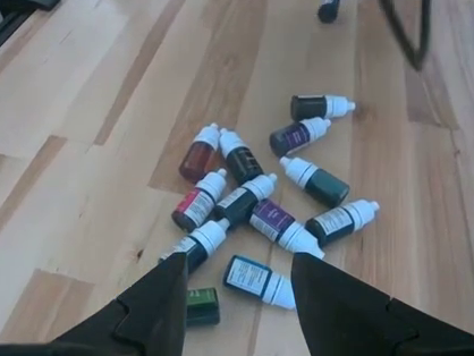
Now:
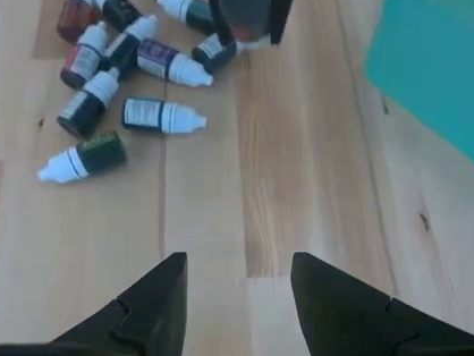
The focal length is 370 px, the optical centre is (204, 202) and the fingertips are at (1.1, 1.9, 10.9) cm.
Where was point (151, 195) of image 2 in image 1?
out of view
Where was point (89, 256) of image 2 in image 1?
out of view
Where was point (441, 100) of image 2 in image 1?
out of view
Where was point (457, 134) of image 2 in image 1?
out of view
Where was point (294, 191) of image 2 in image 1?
out of view
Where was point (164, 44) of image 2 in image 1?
[281, 209]
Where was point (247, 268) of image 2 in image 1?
out of view
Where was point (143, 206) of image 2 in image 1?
out of view
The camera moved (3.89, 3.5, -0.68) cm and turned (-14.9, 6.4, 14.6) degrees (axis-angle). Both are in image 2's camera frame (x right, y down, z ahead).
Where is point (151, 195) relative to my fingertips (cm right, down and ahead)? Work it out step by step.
Same point in image 1: out of view, so can't triangulate
Estimated depth: about 21.1 cm
Right of the camera = (x - centre x) * depth / focal length = (151 - 204) * 21.1 / 370 = -3.0 cm
Down from the camera = (y - centre y) * depth / focal length = (195 - 202) * 21.1 / 370 = -0.4 cm
Offset = (right, down, depth) - fingertips = (-3.0, -0.4, 21.1) - (1.1, 1.9, 10.9) = (-4.1, -2.3, 10.2) cm
If I closed now, would that point be between the fingertips? no
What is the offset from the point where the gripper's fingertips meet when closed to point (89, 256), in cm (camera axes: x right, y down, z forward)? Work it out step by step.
Same point in image 1: out of view, so can't triangulate
Estimated depth: about 19.9 cm
Right of the camera = (x - centre x) * depth / focal length = (89 - 204) * 19.9 / 370 = -6.2 cm
Down from the camera = (y - centre y) * depth / focal length = (256 - 202) * 19.9 / 370 = 2.9 cm
Offset = (right, down, depth) - fingertips = (-6.2, 2.9, 19.9) - (1.1, 1.9, 10.9) = (-7.3, 1.0, 9.0) cm
If I closed now, would that point be between the fingertips? no
